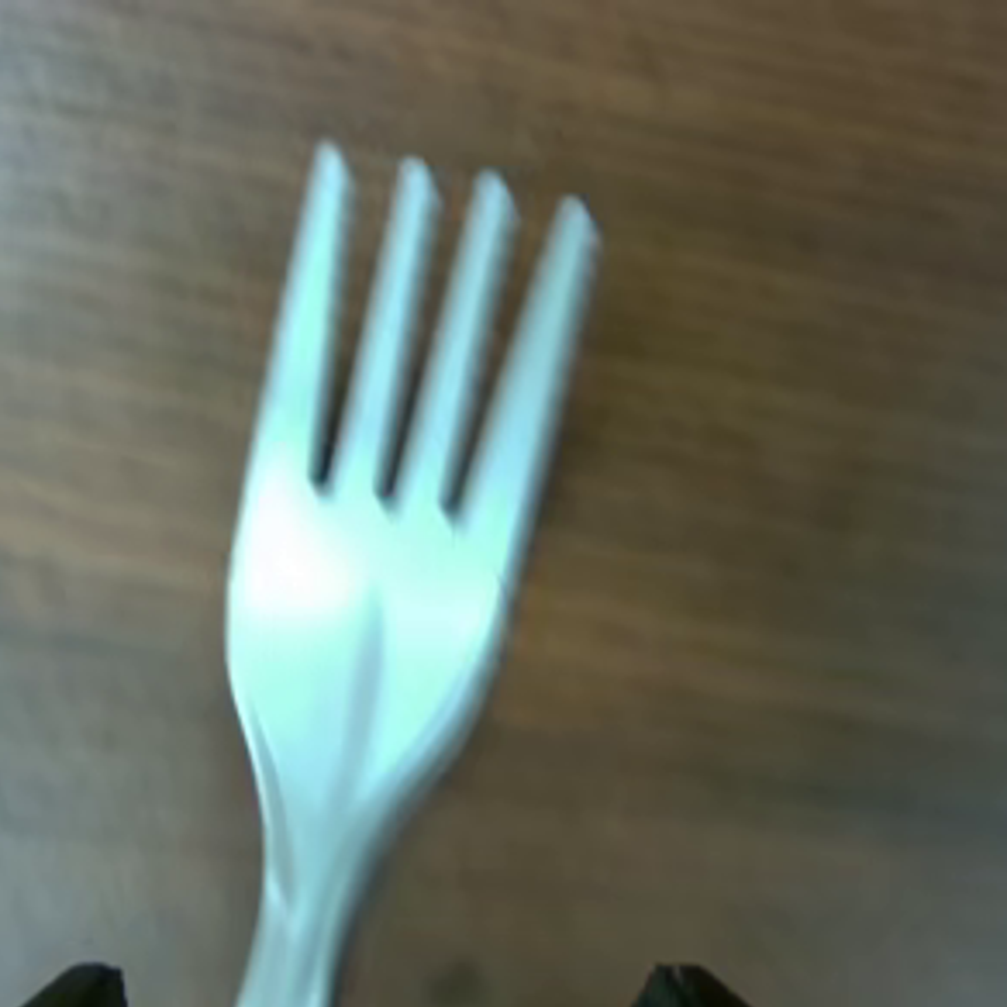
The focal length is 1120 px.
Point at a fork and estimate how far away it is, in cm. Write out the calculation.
Position in the image: (377, 553)
Edges: (233, 684), (466, 733)
Span in pixels = √((466 - 233)² + (733 - 684)²) = 238 px
Actual span ≈ 2.5 cm
Distance = focal length · actual span / span in pixels = 1120 · 2.5 / 238 = 11.8 cm
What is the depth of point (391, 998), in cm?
12.7
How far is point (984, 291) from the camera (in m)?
0.105
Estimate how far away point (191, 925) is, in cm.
12.5
